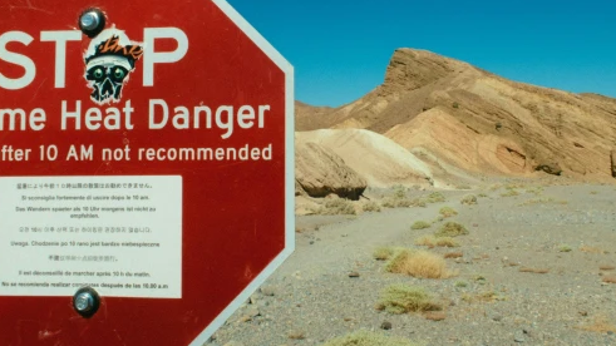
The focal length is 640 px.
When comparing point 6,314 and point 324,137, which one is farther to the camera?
point 324,137

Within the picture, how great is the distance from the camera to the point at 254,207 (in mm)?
1637

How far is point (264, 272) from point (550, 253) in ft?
41.2

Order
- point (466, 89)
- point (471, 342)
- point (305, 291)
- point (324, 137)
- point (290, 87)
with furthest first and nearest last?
point (466, 89) → point (324, 137) → point (305, 291) → point (471, 342) → point (290, 87)

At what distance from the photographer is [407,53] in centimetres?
6763

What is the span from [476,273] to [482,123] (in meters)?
41.6

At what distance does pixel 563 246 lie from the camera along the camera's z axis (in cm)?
1355

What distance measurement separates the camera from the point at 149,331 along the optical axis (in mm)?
1708

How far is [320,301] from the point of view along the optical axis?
8.53 metres

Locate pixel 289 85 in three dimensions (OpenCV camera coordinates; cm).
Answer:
(-5, -22, 163)

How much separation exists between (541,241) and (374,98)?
54.0 metres

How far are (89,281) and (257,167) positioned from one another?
21.3 inches

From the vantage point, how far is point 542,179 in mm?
45179

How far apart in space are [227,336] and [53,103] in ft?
17.9

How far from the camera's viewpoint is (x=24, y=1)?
1.78 meters

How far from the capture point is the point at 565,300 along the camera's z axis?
8598 mm

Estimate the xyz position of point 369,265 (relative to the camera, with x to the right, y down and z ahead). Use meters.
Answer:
(1.10, 1.63, 11.45)

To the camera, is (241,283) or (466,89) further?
(466,89)

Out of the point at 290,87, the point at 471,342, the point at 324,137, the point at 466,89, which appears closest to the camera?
the point at 290,87

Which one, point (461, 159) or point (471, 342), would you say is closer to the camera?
point (471, 342)

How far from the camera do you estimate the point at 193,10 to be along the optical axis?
1710mm

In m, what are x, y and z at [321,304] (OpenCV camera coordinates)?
(0.19, 1.68, 8.39)

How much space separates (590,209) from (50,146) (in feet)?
76.5
